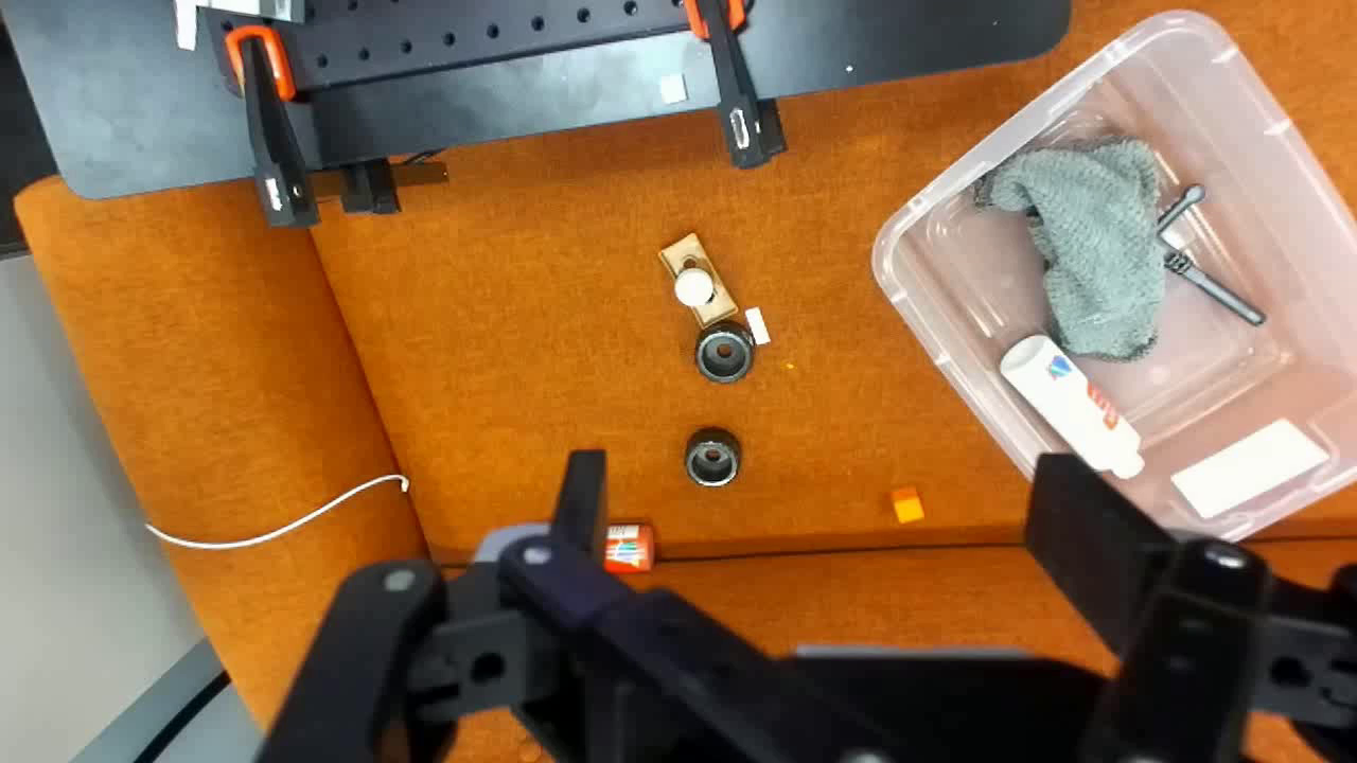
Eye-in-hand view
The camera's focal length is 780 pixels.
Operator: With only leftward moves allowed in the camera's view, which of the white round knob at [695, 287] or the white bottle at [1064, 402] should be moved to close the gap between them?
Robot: the white bottle
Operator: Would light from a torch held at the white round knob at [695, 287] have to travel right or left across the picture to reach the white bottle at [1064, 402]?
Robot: right
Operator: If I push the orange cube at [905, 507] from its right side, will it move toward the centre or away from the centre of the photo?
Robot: toward the centre
